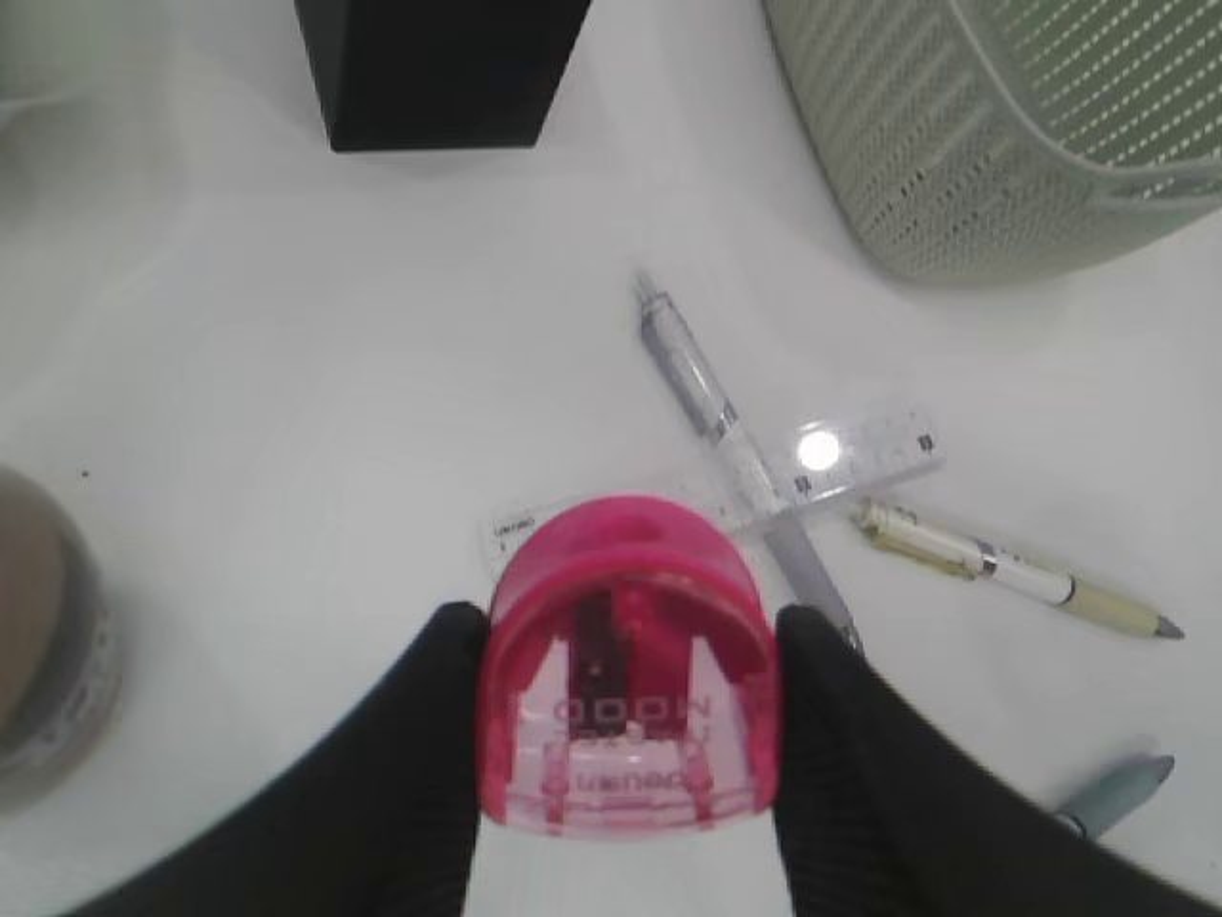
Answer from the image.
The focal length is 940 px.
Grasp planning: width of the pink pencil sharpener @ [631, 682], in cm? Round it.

I'd say 3 cm.

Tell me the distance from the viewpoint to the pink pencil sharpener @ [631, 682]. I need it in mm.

About 105 mm.

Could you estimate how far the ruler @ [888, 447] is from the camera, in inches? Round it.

I'd say 13 in.

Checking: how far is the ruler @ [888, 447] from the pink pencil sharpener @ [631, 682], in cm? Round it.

That's roughly 24 cm.

